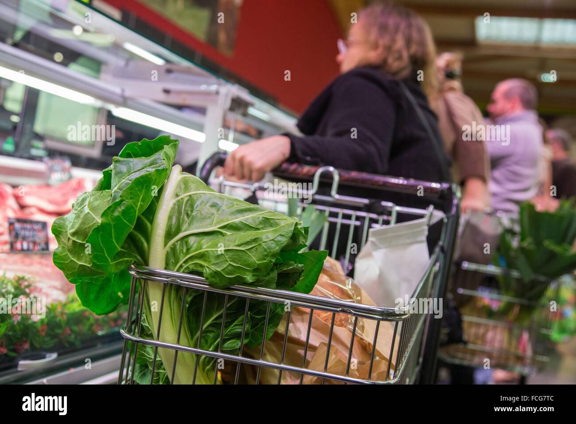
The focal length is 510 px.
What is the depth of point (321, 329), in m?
0.86
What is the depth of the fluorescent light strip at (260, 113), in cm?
252.7
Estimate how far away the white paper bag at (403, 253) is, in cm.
118.5
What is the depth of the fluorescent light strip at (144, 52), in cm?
188.8
